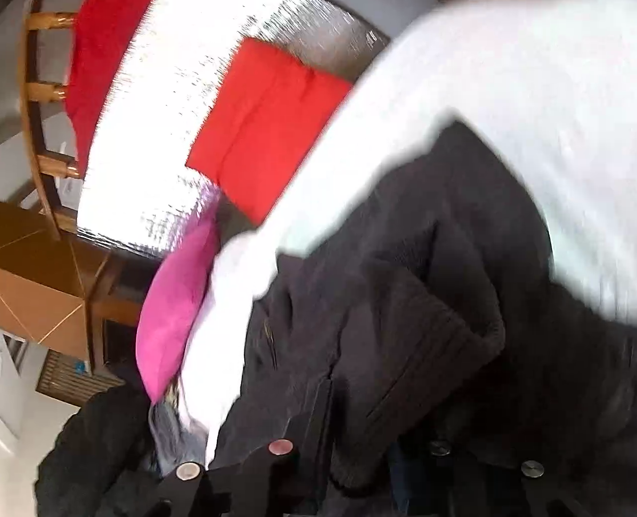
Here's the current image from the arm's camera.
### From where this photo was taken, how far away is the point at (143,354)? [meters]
The distance from the camera to the point at (143,354) is 0.637 m.

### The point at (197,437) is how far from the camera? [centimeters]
Seen from the camera, the point at (197,437) lies at a depth of 65.7 cm.

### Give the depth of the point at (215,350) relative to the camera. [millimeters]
The point at (215,350) lies at roughly 581 mm from the camera.

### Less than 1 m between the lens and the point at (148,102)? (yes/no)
Yes.

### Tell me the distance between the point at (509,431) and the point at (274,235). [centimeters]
The distance from the point at (509,431) to the point at (274,235) is 49.3 cm.

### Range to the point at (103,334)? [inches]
Relative to the camera, the point at (103,334) sits at a depth of 33.6 in.

